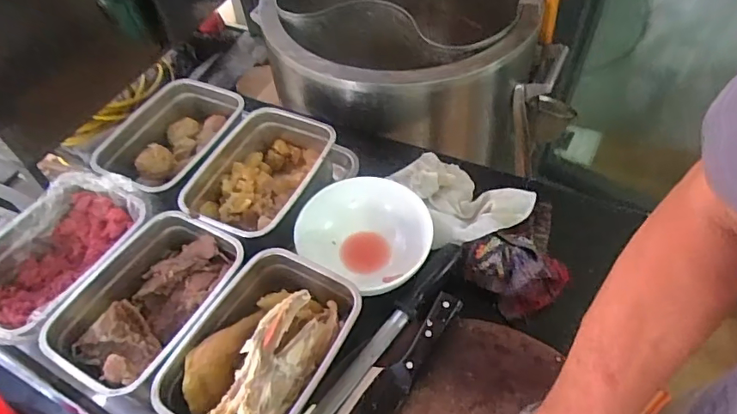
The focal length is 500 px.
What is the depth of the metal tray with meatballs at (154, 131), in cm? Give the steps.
Edge pixels: (90, 164), (242, 99)
True size ≈ 25.2 cm
Size in pixels = √((242 − 90)² + (164 − 99)²) = 165 px
Distance = focal length × true size / size in pixels = 500 × 25.2 / 165 = 76.4 cm
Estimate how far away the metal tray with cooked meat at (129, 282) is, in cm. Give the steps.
Edge pixels: (195, 219), (82, 383)
True size ≈ 23.5 cm
Size in pixels = √((195 − 82)² + (383 − 219)²) = 199 px
Distance = focal length × true size / size in pixels = 500 × 23.5 / 199 = 59.0 cm
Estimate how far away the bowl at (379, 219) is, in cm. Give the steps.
Edge pixels: (293, 236), (433, 236)
True size ≈ 18.6 cm
Size in pixels = 433 − 293 = 140 px
Distance = focal length × true size / size in pixels = 500 × 18.6 / 140 = 66.4 cm
